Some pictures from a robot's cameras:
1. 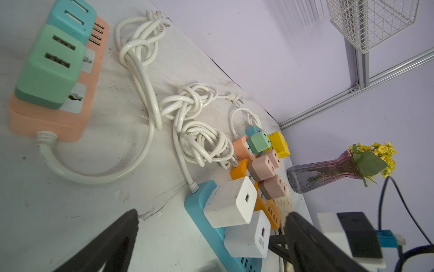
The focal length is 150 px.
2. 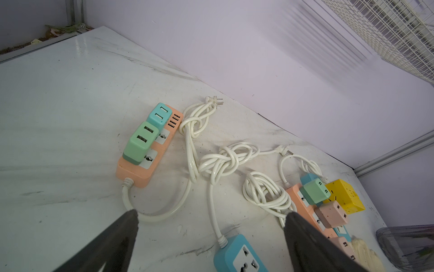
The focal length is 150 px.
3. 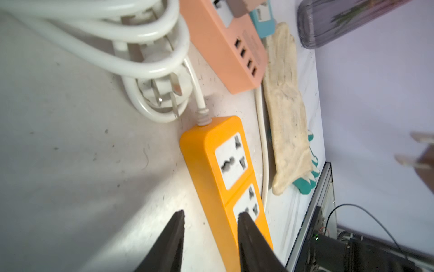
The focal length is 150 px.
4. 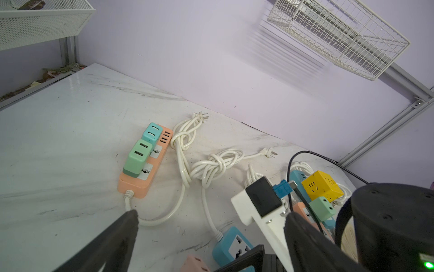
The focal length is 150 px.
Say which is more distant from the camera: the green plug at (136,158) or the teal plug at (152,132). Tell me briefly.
The teal plug is further.
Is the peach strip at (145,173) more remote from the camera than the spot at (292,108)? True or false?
False.
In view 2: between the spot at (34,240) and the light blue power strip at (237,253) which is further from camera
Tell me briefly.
The light blue power strip at (237,253) is more distant.
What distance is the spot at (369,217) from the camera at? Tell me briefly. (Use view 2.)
Approximately 0.530 m.
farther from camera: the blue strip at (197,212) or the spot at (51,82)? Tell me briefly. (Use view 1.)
The farther one is the blue strip at (197,212).
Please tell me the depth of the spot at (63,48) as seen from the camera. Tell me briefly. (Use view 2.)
Roughly 0.325 m from the viewpoint.
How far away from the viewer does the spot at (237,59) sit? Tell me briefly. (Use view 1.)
Roughly 0.515 m.
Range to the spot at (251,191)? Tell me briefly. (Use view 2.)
Close to 0.315 m.
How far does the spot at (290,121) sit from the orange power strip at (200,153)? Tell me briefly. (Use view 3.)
~0.203 m
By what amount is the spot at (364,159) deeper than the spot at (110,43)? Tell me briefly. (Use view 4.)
Roughly 0.243 m.
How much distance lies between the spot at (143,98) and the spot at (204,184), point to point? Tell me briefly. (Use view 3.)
Close to 0.076 m.
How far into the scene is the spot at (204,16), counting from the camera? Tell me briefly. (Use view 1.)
Somewhere near 0.402 m.
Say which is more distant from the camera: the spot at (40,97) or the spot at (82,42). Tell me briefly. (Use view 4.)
Probably the spot at (82,42).
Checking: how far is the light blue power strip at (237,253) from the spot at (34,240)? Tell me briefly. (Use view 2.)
~0.234 m
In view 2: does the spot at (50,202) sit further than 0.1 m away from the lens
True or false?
True.
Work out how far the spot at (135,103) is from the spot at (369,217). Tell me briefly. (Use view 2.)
They're about 0.812 m apart.
